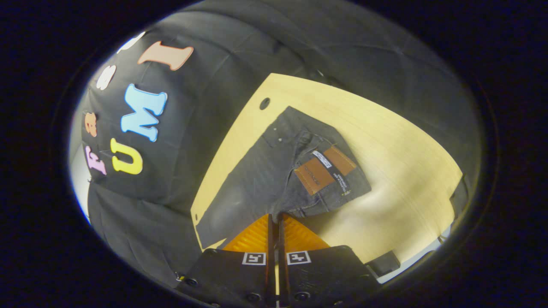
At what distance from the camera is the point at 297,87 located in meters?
0.383

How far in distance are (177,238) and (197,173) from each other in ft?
4.462

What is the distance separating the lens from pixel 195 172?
88.3 centimetres

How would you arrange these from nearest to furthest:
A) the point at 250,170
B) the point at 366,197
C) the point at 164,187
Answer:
the point at 366,197 < the point at 250,170 < the point at 164,187

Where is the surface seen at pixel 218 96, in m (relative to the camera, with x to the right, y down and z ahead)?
(-0.305, -0.374, 0.623)

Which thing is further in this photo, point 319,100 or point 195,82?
point 195,82

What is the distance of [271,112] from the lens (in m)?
0.438

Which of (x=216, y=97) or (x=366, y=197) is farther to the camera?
(x=216, y=97)

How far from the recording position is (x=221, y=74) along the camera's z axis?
0.545 metres

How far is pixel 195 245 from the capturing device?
1356mm

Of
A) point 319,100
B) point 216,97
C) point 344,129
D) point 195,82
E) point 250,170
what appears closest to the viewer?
point 344,129

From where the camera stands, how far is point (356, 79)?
44.5 cm

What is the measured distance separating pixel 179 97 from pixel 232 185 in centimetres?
57.4

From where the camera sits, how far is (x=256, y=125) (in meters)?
0.483

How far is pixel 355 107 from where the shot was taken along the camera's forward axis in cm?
23.9

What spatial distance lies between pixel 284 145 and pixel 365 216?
10.05 inches

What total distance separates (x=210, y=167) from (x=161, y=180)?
1.743ft

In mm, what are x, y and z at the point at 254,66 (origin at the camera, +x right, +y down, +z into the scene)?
(-107, -560, 575)

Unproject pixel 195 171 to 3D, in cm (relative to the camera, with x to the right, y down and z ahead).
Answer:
(-58.7, 11.9, 88.2)

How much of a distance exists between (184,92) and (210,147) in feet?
1.404

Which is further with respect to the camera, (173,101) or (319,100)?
(173,101)

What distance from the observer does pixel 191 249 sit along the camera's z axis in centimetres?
131.2

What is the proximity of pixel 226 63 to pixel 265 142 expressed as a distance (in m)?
0.558
